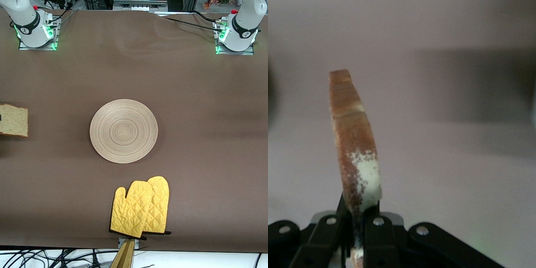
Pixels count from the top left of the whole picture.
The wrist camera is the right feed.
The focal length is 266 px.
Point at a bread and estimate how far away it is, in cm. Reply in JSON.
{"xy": [355, 158], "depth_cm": 12.4}
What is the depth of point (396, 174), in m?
0.532
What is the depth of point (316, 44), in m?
0.428
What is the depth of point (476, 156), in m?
0.466
